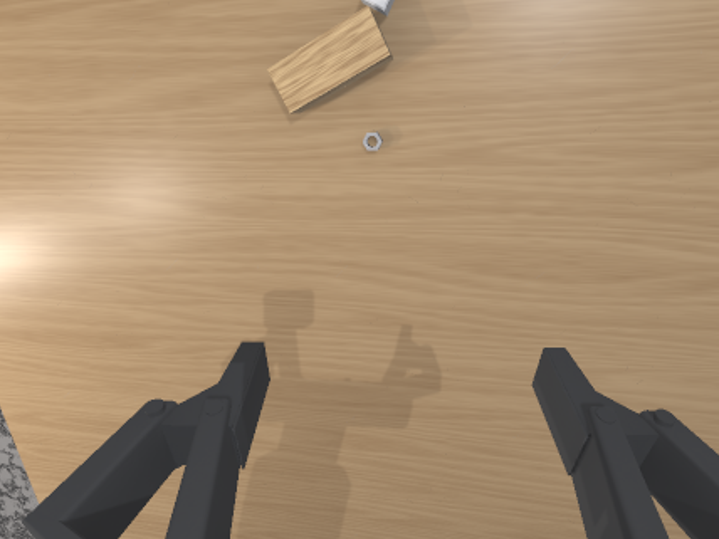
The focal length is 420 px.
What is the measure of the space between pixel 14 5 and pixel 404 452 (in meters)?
0.506

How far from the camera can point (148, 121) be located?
34.4 cm

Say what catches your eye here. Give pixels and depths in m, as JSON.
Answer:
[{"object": "nut", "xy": [367, 143], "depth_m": 0.311}, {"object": "block", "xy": [331, 61], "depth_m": 0.280}]

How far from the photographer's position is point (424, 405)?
1.287ft

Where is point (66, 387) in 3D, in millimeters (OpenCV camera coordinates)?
(-321, 129, 469)

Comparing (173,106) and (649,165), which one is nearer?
(649,165)

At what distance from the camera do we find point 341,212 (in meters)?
0.341

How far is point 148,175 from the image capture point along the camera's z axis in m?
0.361

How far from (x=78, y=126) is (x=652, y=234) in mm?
468

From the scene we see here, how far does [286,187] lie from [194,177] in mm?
81

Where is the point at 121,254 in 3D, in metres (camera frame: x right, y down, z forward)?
(-0.220, -0.014, 0.395)

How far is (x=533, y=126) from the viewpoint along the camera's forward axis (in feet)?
0.957

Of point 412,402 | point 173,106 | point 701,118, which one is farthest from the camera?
point 412,402

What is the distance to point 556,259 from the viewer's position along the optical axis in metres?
0.321

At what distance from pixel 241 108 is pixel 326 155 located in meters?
0.076

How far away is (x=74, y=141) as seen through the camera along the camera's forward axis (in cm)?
36.3

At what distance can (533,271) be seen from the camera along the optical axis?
32.8 cm
